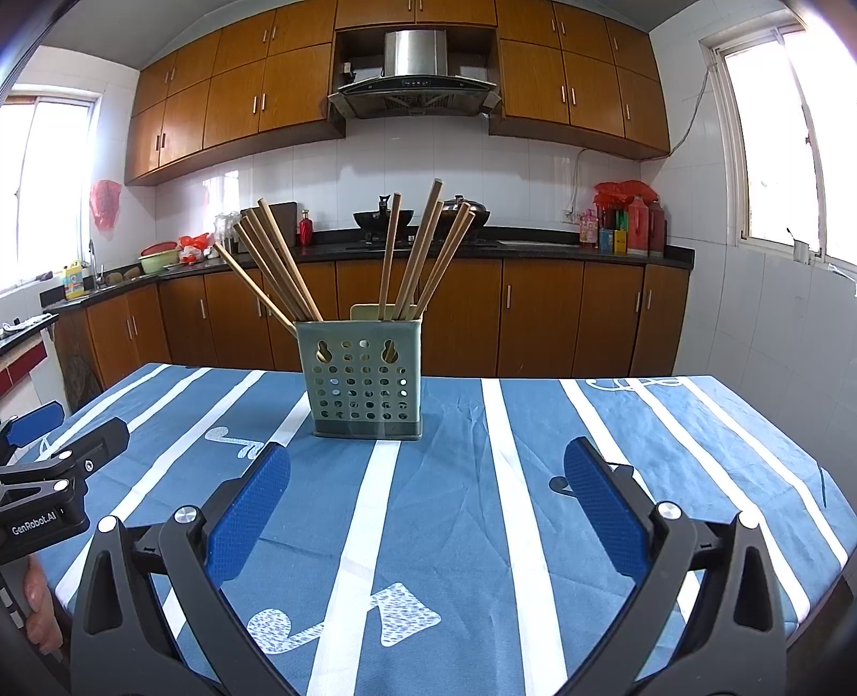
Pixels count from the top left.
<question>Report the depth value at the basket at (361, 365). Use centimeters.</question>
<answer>It's roughly 34.1cm from the lens.</answer>
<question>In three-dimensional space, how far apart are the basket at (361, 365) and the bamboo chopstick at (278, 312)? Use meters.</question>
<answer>Estimated: 0.108m.</answer>
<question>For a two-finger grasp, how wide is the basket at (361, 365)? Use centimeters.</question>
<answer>Just about 12.8cm.</answer>
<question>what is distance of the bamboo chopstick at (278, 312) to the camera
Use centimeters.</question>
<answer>It's about 32.8cm away.</answer>
